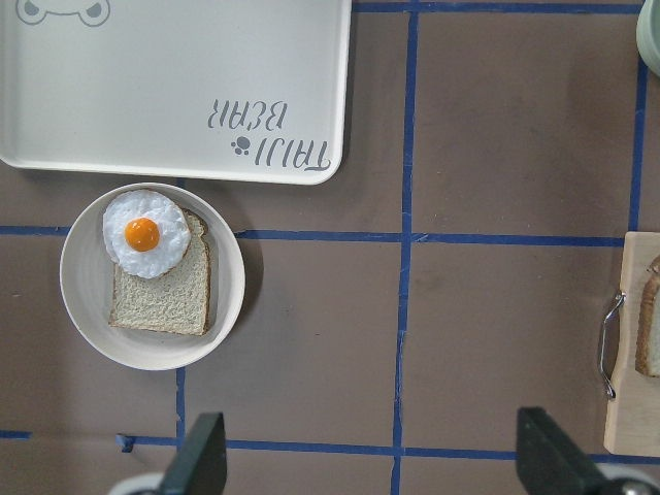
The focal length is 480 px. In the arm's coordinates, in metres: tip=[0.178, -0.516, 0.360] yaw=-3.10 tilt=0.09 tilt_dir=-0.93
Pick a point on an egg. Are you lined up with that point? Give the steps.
Egg: at (145, 227)
Where the gripper would land: (360, 293)
Offset right in the image ~ -0.218 m
Offset up in the image ~ 0.074 m
Image right, in the arm's axes = (cos(yaw), sin(yaw)) = (cos(-3.10), sin(-3.10)) = (-0.999, -0.042)
Image up, in the arm's axes = (-sin(yaw), cos(yaw)) = (0.042, -0.999)
Move = offset right * image right + offset up * image up = -0.218 * (-0.999, -0.042) + 0.074 * (0.042, -0.999) = (0.221, -0.065) m
Goal = tip + move = (0.178, -0.516) + (0.221, -0.065) = (0.399, -0.581) m
Distance to move = sqrt(0.221**2 + (-0.065)**2) = 0.230 m
Lined up (within 0.02 m)? 0.230 >= 0.02, so no
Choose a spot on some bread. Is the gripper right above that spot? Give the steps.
Bread: at (168, 303)
Where the gripper would land: (360, 293)
Offset right in the image ~ -0.205 m
Offset up in the image ~ -0.006 m
Image right, in the arm's axes = (cos(yaw), sin(yaw)) = (cos(-3.10), sin(-3.10)) = (-0.999, -0.042)
Image up, in the arm's axes = (-sin(yaw), cos(yaw)) = (0.042, -0.999)
Move = offset right * image right + offset up * image up = -0.205 * (-0.999, -0.042) + (-0.006) * (0.042, -0.999) = (0.205, 0.015) m
Goal = tip + move = (0.178, -0.516) + (0.205, 0.015) = (0.383, -0.501) m
Distance to move = sqrt(0.205**2 + 0.015**2) = 0.206 m
Lined up (within 0.02 m)? 0.206 >= 0.02, so no
